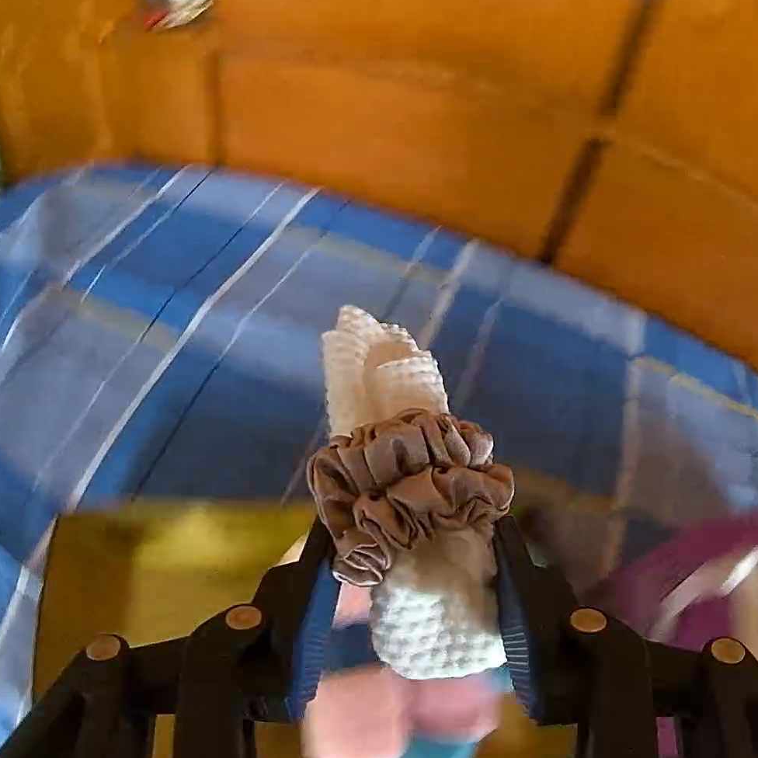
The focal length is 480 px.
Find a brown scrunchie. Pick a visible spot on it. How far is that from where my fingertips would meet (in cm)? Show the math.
Where the fingertips would meet: pixel (412, 525), depth ≈ 13.1 cm
Brown scrunchie: pixel (415, 474), depth ≈ 11.5 cm
Forward = object depth - fingertip depth = 11.5 - 13.1 = -1.6 cm
Right of the fingertips ≈ 0.1 cm
Down from the fingertips ≈ -1.7 cm
Total distance = sqrt(forward^2 + right^2 + down^2) = sqrt((-1.6)^2 + 0.1^2 + (-1.7)^2) = 2.3 cm
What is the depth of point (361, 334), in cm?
14.9
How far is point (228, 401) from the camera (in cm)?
30.9
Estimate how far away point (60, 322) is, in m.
0.326
